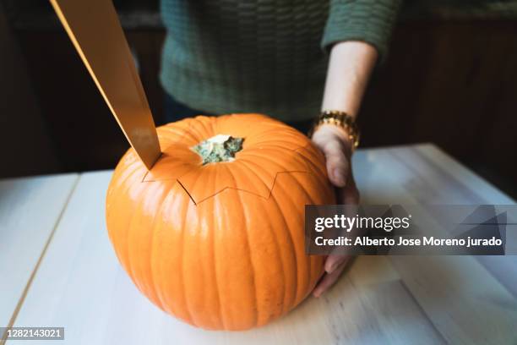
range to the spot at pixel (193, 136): 587 millimetres
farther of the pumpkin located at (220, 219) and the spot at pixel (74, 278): The spot at pixel (74, 278)
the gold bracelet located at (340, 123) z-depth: 681 millimetres
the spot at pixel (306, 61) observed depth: 852 millimetres
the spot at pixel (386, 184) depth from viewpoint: 827 millimetres
